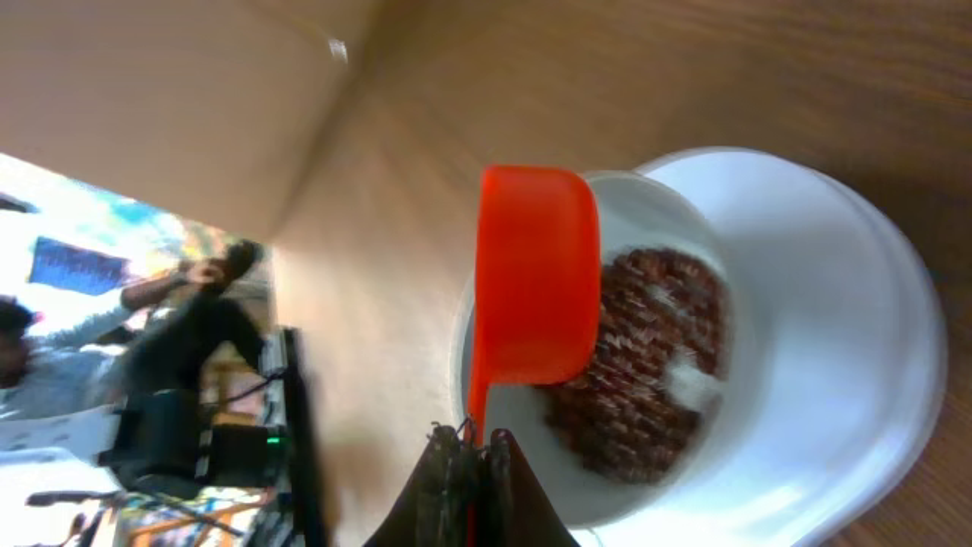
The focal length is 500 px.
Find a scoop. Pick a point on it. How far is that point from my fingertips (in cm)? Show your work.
Where the fingertips would meet: at (480, 454), depth ≈ 9.5 cm
Scoop: at (538, 249), depth ≈ 9.9 cm
Forward = object depth - fingertip depth = 9.9 - 9.5 = 0.4 cm
Right of the fingertips ≈ 1.1 cm
Down from the fingertips ≈ -3.9 cm
Straight-line distance = √(forward² + right² + down²) = √(0.4² + 1.1² + (-3.9)²) = 4.1 cm
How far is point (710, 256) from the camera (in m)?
0.178
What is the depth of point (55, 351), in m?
1.495
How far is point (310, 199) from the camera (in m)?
0.804
